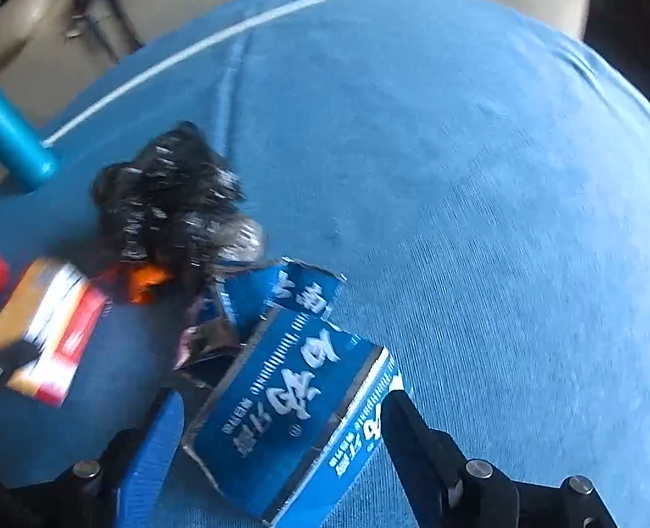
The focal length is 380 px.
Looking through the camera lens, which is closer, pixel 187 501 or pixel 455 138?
pixel 187 501

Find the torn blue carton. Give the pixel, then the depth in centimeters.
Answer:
[297,407], 13.4 centimeters

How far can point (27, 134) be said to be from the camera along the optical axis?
0.333 m

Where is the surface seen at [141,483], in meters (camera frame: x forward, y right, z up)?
(0.071, -0.043, -0.053)

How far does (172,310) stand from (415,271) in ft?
0.497

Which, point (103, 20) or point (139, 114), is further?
point (103, 20)

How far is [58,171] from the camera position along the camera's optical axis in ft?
1.196

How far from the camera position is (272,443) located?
0.129 metres

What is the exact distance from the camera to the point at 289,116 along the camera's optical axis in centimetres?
30.8

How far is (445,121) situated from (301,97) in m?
0.133

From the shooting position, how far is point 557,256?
19.7 centimetres

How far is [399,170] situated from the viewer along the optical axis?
252 millimetres

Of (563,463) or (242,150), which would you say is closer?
(563,463)

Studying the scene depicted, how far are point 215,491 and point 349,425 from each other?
0.293ft

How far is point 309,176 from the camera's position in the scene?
263mm

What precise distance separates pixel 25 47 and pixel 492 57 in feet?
2.905

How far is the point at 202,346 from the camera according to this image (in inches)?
6.55

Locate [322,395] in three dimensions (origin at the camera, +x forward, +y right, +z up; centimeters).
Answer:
(13.4, 0.0, -4.9)
